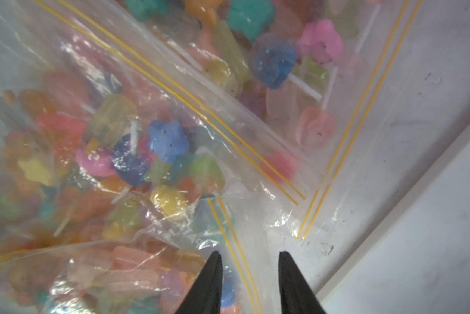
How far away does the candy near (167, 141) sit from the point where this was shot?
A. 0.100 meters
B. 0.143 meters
A
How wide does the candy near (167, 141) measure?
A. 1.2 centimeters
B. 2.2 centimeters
B
